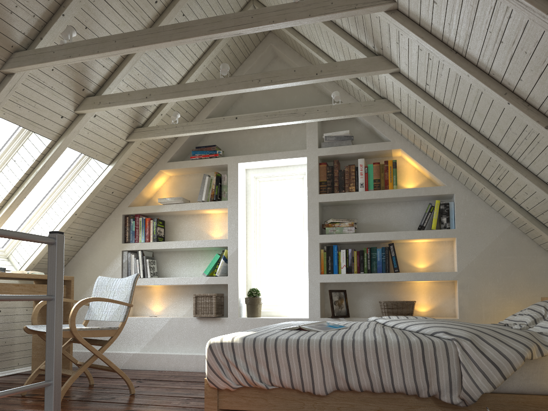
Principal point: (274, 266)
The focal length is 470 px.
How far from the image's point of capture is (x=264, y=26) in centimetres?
218

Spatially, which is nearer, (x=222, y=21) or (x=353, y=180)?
(x=222, y=21)

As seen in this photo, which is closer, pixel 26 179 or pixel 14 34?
pixel 14 34

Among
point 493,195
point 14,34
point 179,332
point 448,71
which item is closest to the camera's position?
point 448,71

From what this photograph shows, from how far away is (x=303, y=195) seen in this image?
13.7 ft

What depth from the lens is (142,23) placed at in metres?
3.03

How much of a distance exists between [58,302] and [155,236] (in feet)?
9.50

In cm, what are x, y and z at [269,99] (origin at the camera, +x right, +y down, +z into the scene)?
(-4, -150, 421)

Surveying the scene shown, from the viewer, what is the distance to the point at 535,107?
188 centimetres

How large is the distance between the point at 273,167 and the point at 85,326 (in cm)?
204

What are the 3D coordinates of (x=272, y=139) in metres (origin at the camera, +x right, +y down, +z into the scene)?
(-0.01, -1.13, 4.18)

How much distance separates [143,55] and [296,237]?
6.27 ft

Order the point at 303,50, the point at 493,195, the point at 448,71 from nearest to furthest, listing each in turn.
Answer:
1. the point at 448,71
2. the point at 493,195
3. the point at 303,50

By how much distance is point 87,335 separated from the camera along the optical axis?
2860mm

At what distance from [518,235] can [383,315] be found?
1.13m

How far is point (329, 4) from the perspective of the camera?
2.10 m

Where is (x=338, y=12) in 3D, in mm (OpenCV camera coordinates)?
(285, -1124, 2082)

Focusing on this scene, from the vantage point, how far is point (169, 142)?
4.18 m

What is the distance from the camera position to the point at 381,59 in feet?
8.60

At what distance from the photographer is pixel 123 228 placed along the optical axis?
4332mm

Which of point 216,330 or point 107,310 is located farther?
point 216,330

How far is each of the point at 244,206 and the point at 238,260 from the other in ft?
1.71

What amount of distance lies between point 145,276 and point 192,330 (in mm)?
676
